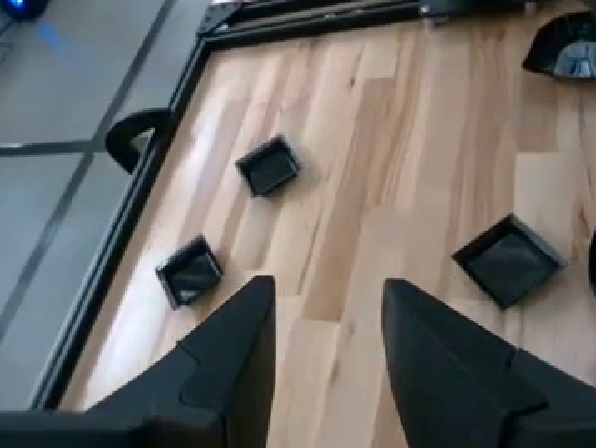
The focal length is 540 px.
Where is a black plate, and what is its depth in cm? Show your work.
Location: (508, 258)
Edges: (481, 288), (535, 233)
Span in the image = √((535 - 481)² + (288 - 233)²) = 77 px
True span ≈ 6.1 cm
Depth = focal length · true span / span in the image = 540 · 6.1 / 77 = 42.8 cm
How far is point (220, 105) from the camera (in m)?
0.693
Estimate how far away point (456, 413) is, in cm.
7.2
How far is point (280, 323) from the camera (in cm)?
48.8
